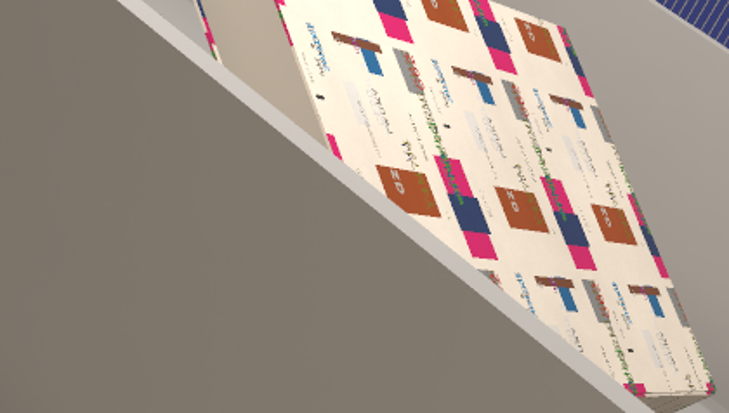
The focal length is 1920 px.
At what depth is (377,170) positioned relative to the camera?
544 millimetres

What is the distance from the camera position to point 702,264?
0.761 m

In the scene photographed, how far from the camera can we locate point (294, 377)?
15.35 inches

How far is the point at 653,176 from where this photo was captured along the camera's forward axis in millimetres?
773

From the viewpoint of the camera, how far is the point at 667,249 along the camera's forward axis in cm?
76.9

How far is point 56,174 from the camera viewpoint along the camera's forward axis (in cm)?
42.7

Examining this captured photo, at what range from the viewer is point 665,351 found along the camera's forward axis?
67.0 cm

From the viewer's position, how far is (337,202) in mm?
384

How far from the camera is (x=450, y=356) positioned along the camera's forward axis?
369mm
